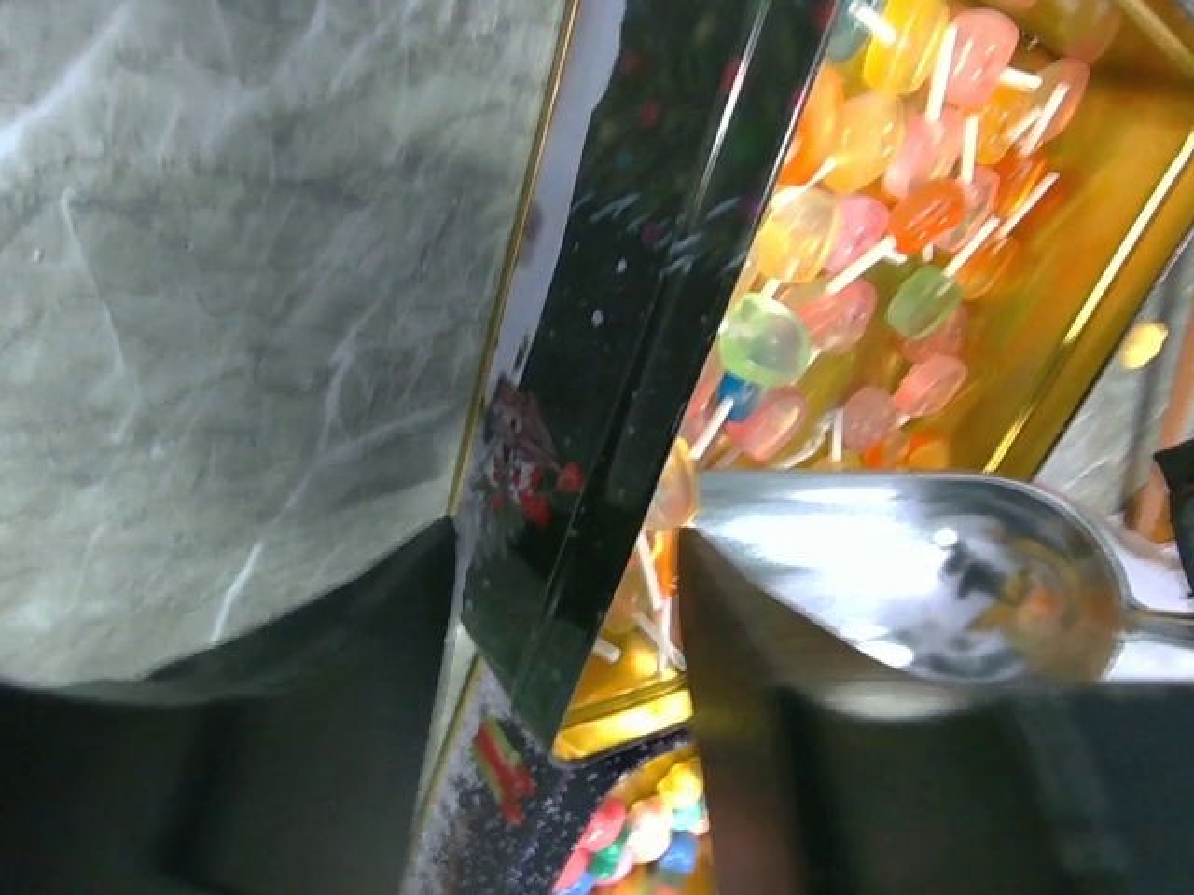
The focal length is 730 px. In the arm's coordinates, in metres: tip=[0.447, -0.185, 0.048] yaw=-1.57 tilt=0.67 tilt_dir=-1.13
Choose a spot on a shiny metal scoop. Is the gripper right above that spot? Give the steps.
Shiny metal scoop: at (959, 578)
Going straight down, the gripper lands at: (489, 462)
Error right in the picture ~ 0.078 m
Error up in the picture ~ -0.019 m
Picture right, in the arm's axes = (cos(yaw), sin(yaw)) = (cos(-1.57), sin(-1.57)) = (0.001, -1.000)
Picture up, in the arm's axes = (-sin(yaw), cos(yaw)) = (1.000, 0.001)
Move = error right * picture right + error up * picture up = 0.078 * (0.001, -1.000) + (-0.019) * (1.000, 0.001) = (-0.019, -0.078) m
New position = tip + move = (0.447, -0.185) + (-0.019, -0.078) = (0.428, -0.263) m
Distance to move = sqrt((-0.019)**2 + (-0.078)**2) = 0.080 m
Lined up (within 0.02 m)? 0.080 >= 0.02, so no
